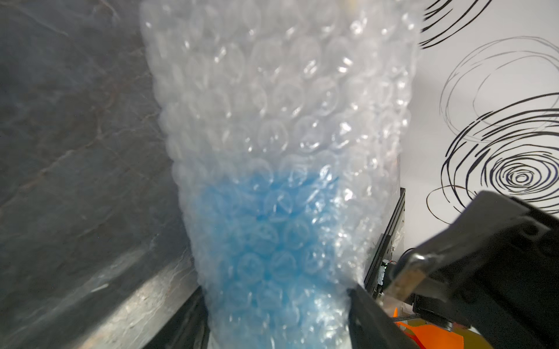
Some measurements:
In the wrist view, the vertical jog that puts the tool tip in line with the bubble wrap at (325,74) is nine centimetres up.
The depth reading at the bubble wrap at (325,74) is five centimetres.
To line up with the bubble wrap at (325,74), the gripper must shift right.
